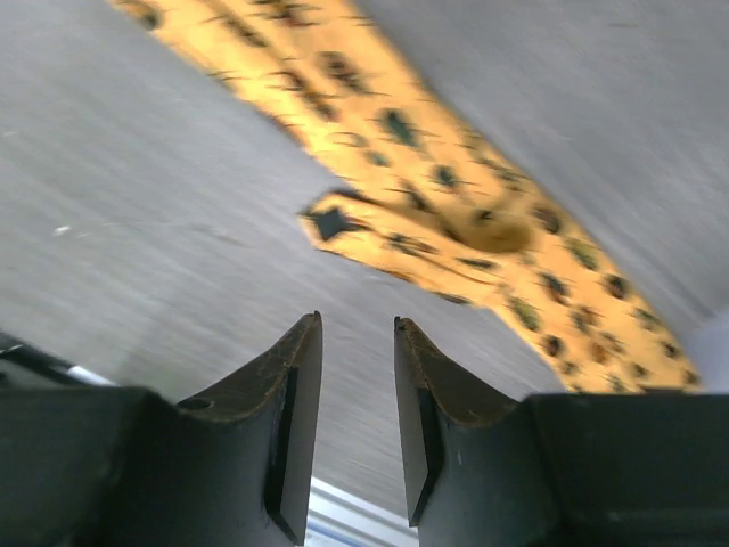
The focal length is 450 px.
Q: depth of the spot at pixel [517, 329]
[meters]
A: 0.276
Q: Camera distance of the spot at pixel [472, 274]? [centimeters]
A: 25.5
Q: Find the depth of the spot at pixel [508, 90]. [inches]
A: 8.5
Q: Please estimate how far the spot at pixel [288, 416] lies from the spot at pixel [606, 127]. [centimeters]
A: 22.3
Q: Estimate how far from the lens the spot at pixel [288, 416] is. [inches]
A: 3.2
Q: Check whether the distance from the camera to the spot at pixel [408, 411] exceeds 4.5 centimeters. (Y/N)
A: Y.
